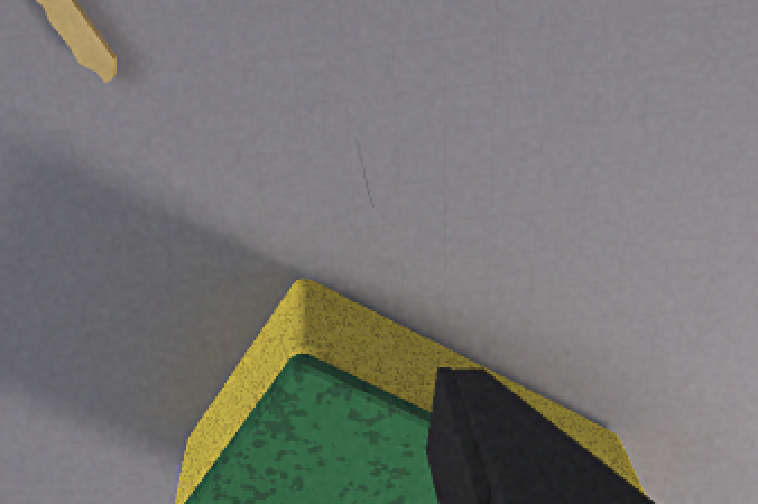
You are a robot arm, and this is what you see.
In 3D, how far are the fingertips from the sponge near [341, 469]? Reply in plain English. Straight-line range from the fingertips to the sponge near [341, 469]: 8.2 cm.
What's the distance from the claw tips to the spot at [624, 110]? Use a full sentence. From the fingertips, the distance to the spot at [624, 110] comes to 12.1 cm.
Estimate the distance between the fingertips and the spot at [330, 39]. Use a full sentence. The spot at [330, 39] lies roughly 9.4 cm from the fingertips.
